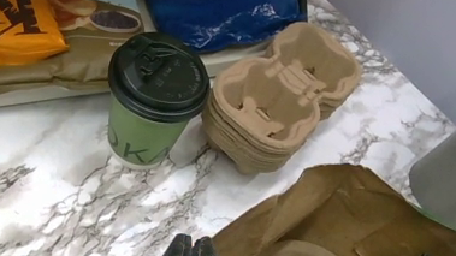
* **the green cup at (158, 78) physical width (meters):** 0.08
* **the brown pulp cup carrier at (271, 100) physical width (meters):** 0.10
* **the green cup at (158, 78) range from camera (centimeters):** 40
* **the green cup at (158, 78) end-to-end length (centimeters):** 13
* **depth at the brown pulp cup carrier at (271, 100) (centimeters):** 51
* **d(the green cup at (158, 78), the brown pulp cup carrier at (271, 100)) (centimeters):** 16
